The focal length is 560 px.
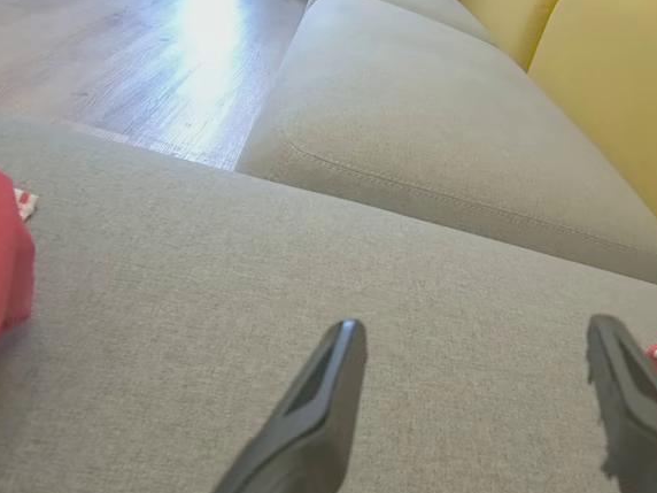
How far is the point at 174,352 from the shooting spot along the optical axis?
10.24 inches

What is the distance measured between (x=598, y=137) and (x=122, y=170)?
927 millimetres

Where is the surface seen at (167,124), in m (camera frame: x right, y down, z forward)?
(-0.343, -0.267, 1.386)

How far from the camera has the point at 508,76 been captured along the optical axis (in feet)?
3.82

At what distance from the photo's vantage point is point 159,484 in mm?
207

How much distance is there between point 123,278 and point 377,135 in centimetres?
40.4

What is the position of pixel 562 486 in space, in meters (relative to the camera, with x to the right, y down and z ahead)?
(0.102, 0.108, 0.228)

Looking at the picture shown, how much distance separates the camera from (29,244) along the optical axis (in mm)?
239

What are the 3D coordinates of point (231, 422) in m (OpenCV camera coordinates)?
(-0.037, 0.070, 0.233)

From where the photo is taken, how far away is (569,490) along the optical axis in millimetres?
228

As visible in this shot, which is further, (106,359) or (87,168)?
(87,168)

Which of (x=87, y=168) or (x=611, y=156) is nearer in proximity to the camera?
(x=87, y=168)

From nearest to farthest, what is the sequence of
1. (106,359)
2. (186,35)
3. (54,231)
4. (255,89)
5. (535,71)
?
(106,359), (54,231), (535,71), (255,89), (186,35)

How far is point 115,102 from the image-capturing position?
141.9 centimetres

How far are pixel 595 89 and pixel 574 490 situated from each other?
3.562ft

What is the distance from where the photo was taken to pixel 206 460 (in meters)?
0.22

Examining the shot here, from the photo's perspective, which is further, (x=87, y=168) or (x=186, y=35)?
(x=186, y=35)

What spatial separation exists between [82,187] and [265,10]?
8.129ft

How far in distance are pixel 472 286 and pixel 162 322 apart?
7.40 inches

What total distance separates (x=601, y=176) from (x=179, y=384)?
0.71m

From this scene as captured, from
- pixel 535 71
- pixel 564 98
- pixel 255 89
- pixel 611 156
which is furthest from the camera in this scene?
pixel 255 89

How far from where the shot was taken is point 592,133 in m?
1.07

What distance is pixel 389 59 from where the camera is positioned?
92.4cm
